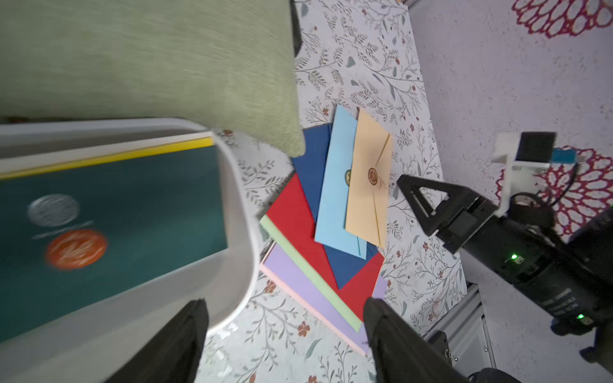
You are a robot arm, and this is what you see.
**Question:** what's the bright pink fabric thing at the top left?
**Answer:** it's olive green, not pink, and looks like a cushion

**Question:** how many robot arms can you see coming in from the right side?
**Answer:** there's one robot arm on the right.

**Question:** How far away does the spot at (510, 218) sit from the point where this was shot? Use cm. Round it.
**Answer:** Approx. 22 centimeters

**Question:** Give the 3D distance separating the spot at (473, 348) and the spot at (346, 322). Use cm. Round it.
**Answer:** Approx. 42 centimeters

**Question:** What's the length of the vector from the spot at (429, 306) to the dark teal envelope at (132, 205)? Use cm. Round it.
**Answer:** Approx. 52 centimeters

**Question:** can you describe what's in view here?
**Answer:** a pile of colorful envelopes is fanned out on a light surface with a floral print, next to a white bin holding a dark teal envelope. a black robot arm reaches in from the right, and there's a soft-looking fabric item at the top left.

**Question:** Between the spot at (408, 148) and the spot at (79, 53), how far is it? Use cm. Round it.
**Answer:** Approx. 50 centimeters

